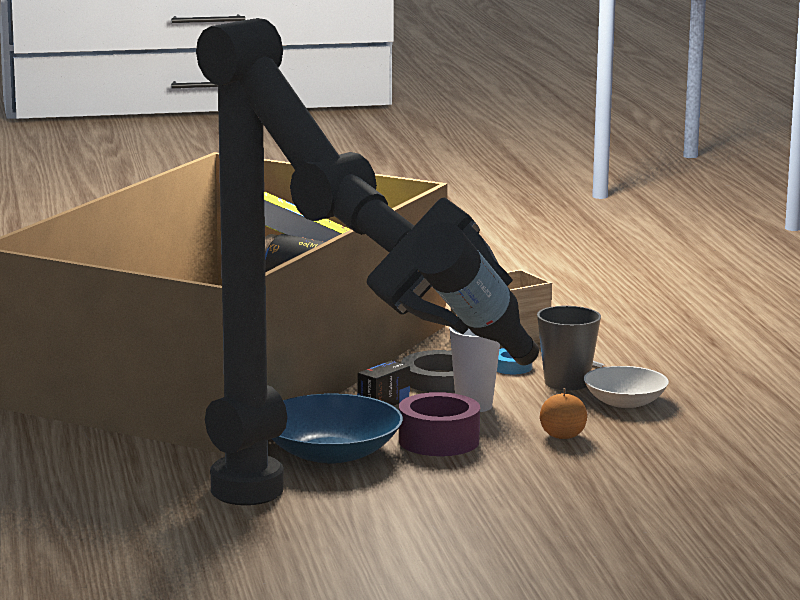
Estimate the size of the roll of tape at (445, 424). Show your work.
Physical size: about 9.9 cm
Edges: (401, 424), (479, 424)
Size in the image = 479 - 401 = 78 px
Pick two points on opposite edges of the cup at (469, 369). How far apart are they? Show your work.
Physical size: about 5.7 cm
Edges: (453, 368), (496, 372)
Size in the image = sqrt((496 - 453)^2 + (372 - 368)^2) = 43 px
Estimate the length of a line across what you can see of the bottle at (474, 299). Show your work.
Physical size: about 5.9 cm
Edges: (456, 314), (500, 278)
Size in the image = sqrt((500 - 456)^2 + (314 - 278)^2) = 57 px
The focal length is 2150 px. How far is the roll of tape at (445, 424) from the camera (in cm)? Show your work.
Depth = focal length * physical size / size in the image = 2150 * 9.9 / 78 = 272.9 cm
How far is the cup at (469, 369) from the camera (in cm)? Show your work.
Depth = focal length * physical size / size in the image = 2150 * 5.7 / 43 = 285.0 cm
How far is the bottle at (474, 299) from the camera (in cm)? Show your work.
Depth = focal length * physical size / size in the image = 2150 * 5.9 / 57 = 222.5 cm
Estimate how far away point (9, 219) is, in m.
3.770
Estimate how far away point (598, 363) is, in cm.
304.2
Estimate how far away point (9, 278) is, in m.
2.803
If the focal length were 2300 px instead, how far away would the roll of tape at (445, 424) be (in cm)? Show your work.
Depth = focal length * physical size / size in the image = 2300 * 9.9 / 78 = 291.9 cm
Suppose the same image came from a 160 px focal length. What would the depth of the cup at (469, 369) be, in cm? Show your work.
Depth = focal length * physical size / size in the image = 160 * 5.7 / 43 = 21.2 cm
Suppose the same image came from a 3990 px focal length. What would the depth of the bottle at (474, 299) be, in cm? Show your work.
Depth = focal length * physical size / size in the image = 3990 * 5.9 / 57 = 413.0 cm
